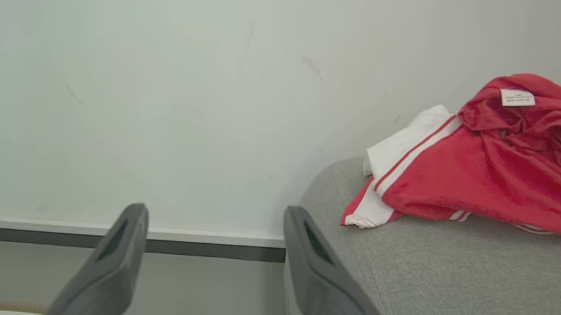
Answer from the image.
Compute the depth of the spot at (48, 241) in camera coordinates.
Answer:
Close to 72.8 cm.
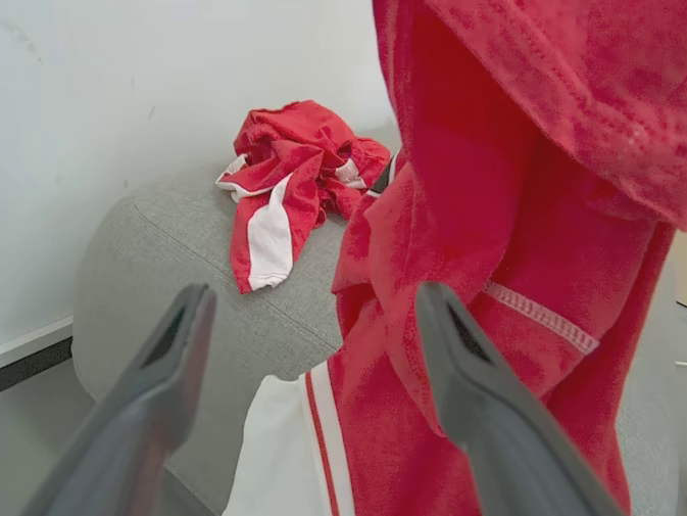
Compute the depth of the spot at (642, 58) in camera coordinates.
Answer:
Close to 13.8 cm.
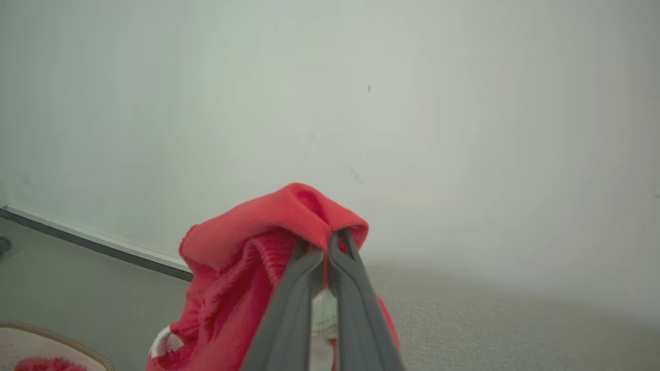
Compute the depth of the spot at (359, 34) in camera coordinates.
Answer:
Close to 39.0 cm.
